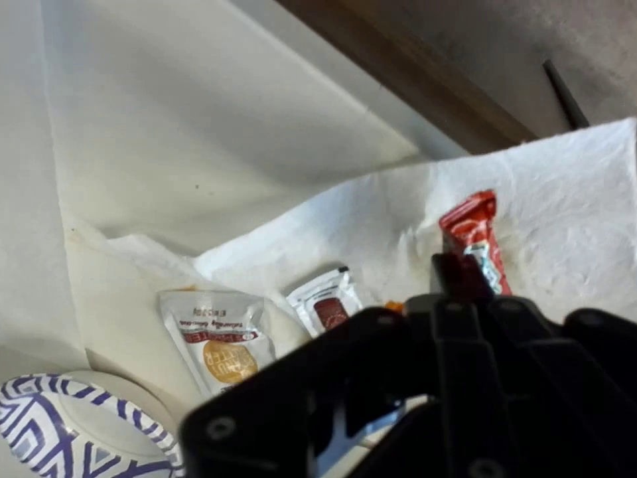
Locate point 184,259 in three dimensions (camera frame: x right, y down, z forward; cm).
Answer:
(-7.5, 1.1, 28.3)

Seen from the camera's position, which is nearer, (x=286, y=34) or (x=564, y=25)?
(x=286, y=34)

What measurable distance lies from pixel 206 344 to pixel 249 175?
0.12m

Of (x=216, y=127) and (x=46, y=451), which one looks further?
(x=46, y=451)

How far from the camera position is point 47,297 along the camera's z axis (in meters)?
0.33

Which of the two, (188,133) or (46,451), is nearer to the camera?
(188,133)

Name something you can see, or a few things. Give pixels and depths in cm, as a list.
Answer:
- tomato sachet (473, 220): 15.6 cm

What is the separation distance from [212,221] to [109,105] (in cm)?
7.4

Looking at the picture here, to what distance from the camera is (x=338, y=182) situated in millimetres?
236

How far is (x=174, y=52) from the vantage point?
0.22m

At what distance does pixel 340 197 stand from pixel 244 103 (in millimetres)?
62

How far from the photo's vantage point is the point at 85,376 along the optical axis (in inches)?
13.39

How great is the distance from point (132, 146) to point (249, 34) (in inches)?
3.50

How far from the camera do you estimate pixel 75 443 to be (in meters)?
0.39

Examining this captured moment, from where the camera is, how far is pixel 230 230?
0.880 feet

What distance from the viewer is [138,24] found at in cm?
21.9

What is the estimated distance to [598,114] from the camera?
37.44 inches

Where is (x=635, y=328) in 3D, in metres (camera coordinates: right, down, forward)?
(0.076, 0.021, 0.110)
